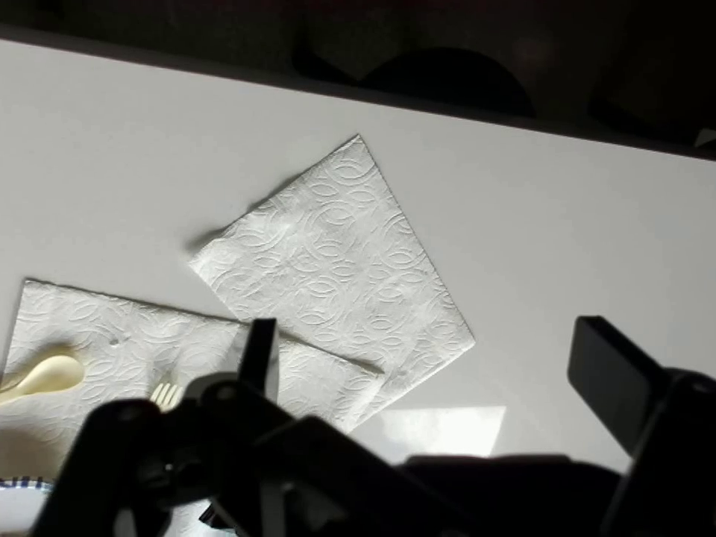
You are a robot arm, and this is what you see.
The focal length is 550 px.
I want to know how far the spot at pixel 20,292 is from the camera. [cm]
42.7 cm.
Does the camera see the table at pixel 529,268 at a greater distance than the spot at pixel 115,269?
Yes.
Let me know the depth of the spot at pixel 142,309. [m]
0.467 m.
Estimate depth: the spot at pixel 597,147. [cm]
54.7 cm.
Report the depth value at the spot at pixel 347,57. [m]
1.212 m.
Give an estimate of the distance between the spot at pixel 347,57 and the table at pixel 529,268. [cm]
80.7 cm.
